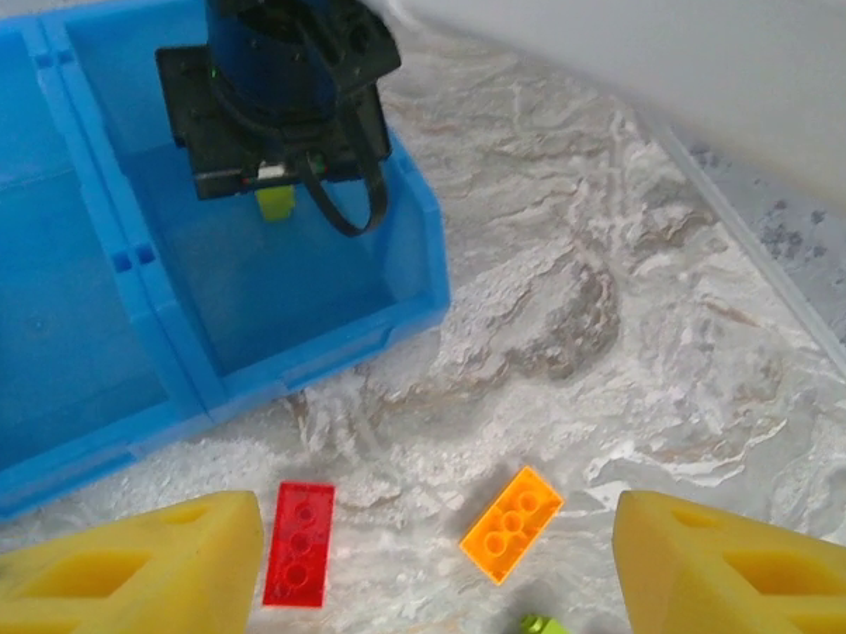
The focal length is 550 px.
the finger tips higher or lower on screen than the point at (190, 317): lower
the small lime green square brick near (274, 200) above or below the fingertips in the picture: above
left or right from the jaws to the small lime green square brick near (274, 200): left
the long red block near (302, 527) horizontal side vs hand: left
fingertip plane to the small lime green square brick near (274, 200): 31.2cm
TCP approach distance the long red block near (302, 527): 15.5cm
